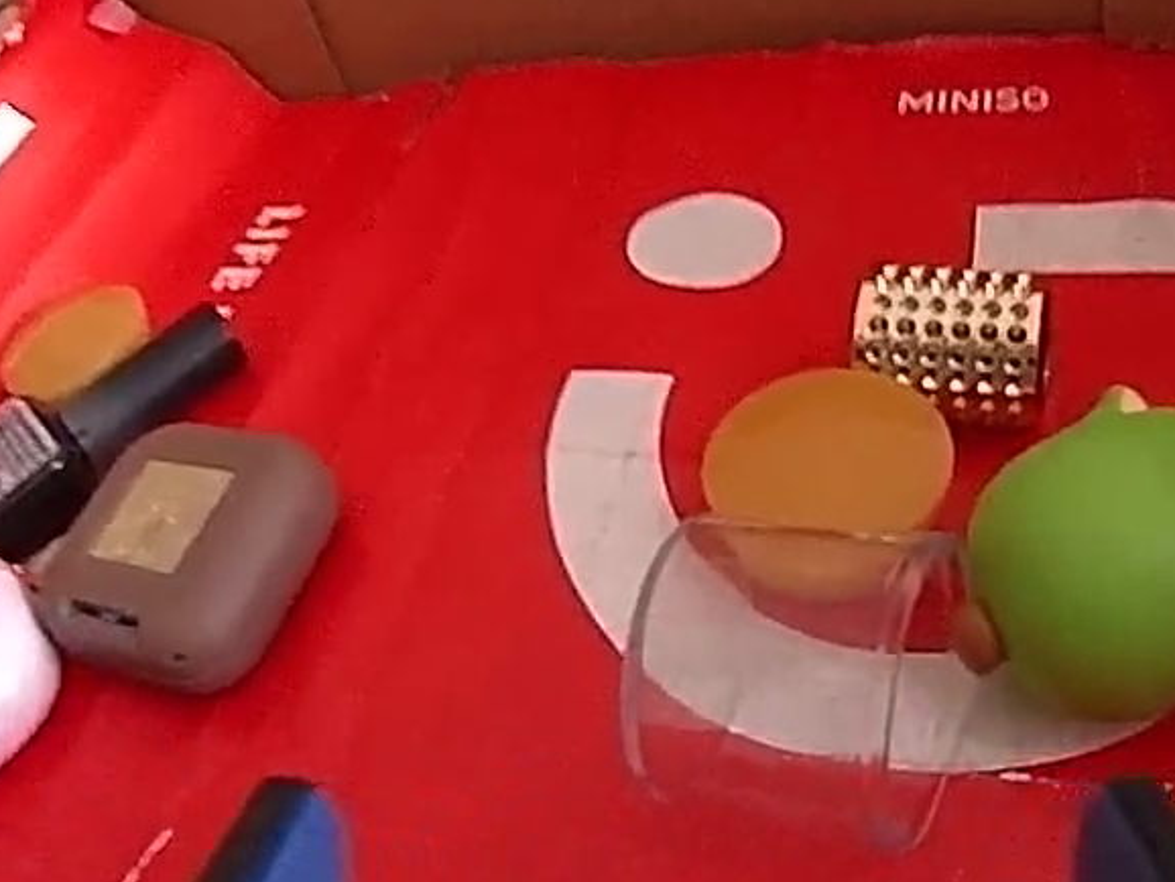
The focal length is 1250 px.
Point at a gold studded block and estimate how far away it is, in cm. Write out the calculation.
Position in the image: (950, 340)
Endpoints: (850, 348), (1047, 348)
Size in pixels = 1047 - 850 = 197 px
Physical size: about 3.1 cm
Depth = focal length * physical size / size in pixels = 1250 * 3.1 / 197 = 19.7 cm
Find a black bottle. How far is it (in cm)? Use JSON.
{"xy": [72, 433], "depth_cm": 23.1}
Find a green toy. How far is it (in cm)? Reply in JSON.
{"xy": [1129, 555], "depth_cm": 14.4}
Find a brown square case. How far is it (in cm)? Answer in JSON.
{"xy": [183, 555], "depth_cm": 19.3}
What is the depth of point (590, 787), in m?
0.174
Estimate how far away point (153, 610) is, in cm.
18.7
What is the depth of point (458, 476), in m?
0.221
